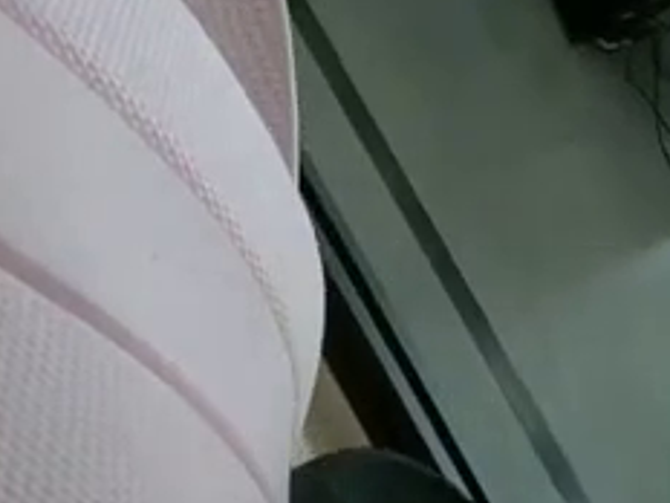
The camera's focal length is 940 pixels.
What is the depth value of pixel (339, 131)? 190 cm.
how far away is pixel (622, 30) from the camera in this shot 276 cm.
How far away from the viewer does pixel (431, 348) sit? 180 cm.
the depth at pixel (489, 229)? 211 cm.
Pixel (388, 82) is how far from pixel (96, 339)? 203 cm.
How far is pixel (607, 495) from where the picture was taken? 199 cm.
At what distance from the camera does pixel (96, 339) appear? 8 cm.
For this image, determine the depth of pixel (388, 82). 208 cm.
